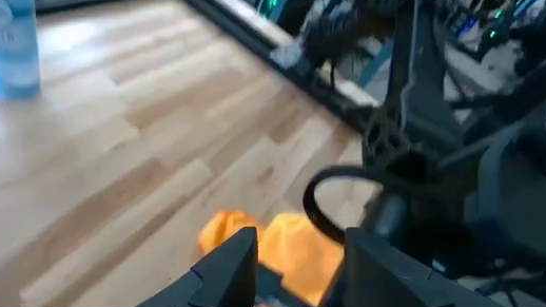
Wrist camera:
[request] If the gripper were to line up with the bottle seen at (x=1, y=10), would it shift left or right?
[reply] left
[request] Find how much the bottle is above or below the end effector axis, per the wrist camera.
[reply] 108 millimetres up
